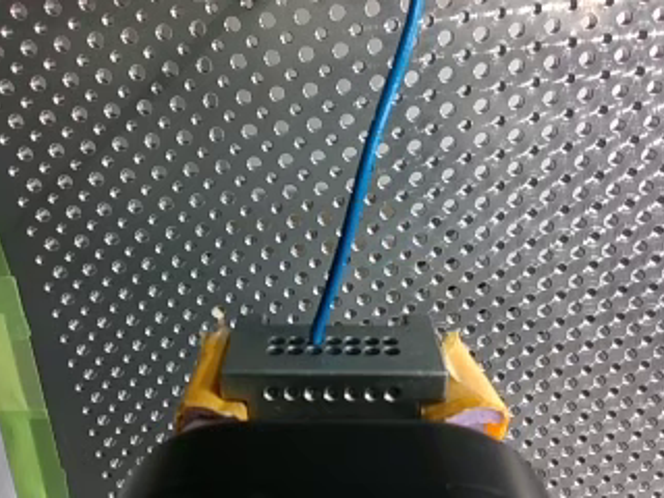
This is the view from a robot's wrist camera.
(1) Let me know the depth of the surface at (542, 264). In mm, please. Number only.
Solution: 412
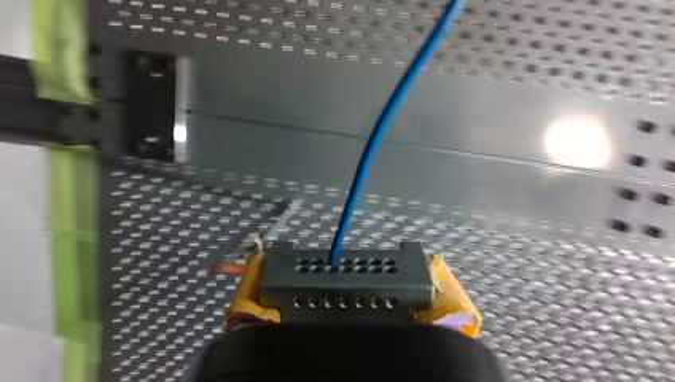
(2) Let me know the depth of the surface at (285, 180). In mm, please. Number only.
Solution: 459
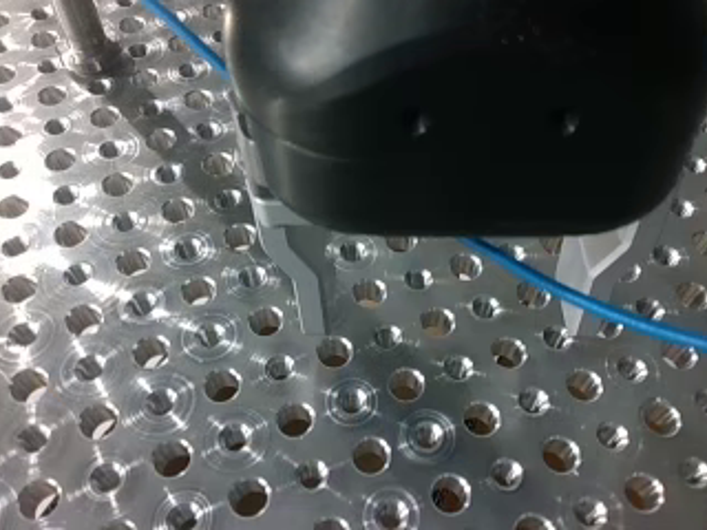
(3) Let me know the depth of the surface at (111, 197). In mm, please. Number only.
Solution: 198
